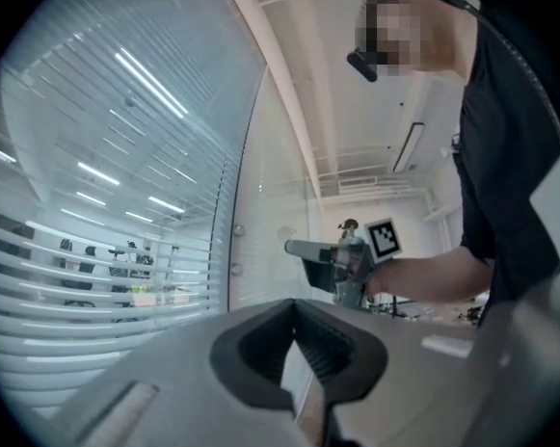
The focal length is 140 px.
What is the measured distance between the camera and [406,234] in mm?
2744

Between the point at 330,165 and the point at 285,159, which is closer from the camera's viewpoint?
the point at 285,159

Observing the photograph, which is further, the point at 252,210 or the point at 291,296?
the point at 291,296

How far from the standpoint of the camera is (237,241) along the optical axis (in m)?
0.347

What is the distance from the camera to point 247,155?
43.4 cm

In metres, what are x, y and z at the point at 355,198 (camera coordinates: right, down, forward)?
(1.710, -0.571, 3.076)

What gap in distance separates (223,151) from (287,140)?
798 mm

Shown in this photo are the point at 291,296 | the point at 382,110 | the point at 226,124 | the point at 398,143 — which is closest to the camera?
the point at 226,124

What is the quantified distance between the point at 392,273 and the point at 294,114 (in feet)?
5.831

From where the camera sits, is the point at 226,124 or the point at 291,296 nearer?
the point at 226,124

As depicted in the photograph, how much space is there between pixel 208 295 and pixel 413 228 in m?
4.099

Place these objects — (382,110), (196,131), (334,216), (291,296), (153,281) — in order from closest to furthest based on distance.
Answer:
(153,281) → (196,131) → (291,296) → (382,110) → (334,216)

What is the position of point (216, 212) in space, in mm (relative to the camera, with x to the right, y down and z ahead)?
(-147, -26, 321)

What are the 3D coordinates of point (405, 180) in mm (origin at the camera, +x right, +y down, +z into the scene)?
(2873, -1015, 2666)

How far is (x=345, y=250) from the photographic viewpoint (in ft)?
0.687

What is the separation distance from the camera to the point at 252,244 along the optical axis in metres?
0.421

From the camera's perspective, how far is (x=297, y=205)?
104.8cm

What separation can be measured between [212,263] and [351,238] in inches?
10.89

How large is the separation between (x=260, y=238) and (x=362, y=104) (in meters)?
2.627

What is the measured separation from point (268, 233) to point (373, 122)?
2.801m

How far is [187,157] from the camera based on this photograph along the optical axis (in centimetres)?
26.3

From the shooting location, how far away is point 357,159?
110.10 inches

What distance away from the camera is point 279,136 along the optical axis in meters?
0.806
